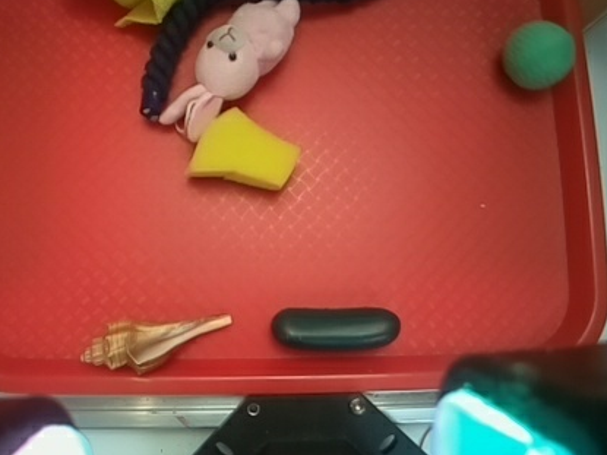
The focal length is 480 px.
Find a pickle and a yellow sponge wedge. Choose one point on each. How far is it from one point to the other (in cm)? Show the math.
Pickle: at (337, 326), depth ≈ 26.8 cm
Yellow sponge wedge: at (242, 154), depth ≈ 27.5 cm
Offset in the image plane ≈ 11.1 cm
Depth offset = 27.5 − 26.8 = 0.7 cm
Straight-line distance = √(offset in the image plane² + depth offset²) = √(11.1² + 0.7²) = 11.1 cm
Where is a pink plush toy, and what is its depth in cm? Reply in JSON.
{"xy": [236, 57], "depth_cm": 27.1}
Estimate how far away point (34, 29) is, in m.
0.30
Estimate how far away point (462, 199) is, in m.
0.30
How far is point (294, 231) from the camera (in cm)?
29.5
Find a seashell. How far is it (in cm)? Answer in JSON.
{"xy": [151, 343], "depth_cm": 26.9}
